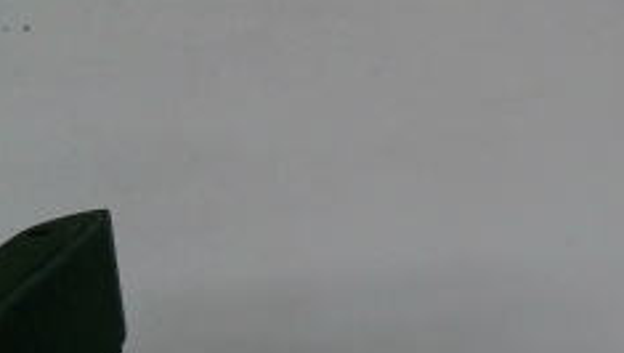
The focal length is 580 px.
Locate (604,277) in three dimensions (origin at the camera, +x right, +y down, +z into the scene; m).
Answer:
(0.100, 0.034, 0.187)

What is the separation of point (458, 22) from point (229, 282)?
17.7cm

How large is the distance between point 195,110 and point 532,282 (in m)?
0.14

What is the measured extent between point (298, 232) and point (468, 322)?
62 mm

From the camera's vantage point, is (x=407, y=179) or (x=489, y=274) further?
(x=407, y=179)

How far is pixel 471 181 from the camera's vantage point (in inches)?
8.29

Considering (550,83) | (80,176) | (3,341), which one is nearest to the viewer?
(3,341)

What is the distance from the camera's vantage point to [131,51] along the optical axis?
242 mm

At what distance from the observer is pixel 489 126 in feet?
0.76

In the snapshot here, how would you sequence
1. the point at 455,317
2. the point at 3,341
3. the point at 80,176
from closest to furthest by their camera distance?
the point at 3,341 < the point at 455,317 < the point at 80,176

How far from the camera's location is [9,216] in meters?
0.18

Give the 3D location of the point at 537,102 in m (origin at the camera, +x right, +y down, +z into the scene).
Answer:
(0.098, -0.032, 0.245)

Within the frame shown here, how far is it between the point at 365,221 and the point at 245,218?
4.0 centimetres

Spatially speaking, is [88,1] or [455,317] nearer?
[455,317]

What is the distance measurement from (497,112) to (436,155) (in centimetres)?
4.0

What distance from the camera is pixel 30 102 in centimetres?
21.8

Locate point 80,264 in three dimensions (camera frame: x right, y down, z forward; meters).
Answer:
(-0.031, 0.012, 0.081)

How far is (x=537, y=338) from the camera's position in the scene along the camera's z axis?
0.17 meters

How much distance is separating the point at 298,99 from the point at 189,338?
10.7 centimetres

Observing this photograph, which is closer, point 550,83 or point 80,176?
point 80,176

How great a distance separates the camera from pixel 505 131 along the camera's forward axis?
0.759 ft

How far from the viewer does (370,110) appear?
232 millimetres

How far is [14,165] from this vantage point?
0.651 ft
